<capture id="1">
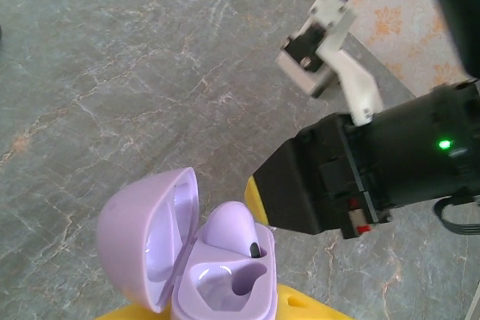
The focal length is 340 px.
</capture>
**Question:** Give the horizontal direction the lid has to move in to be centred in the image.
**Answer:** right

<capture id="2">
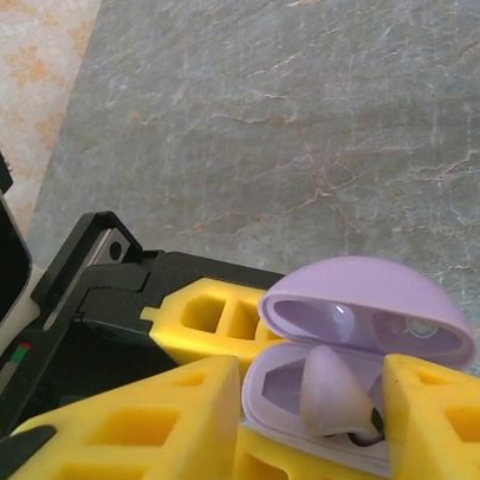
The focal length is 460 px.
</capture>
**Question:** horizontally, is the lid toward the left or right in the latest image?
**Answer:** right

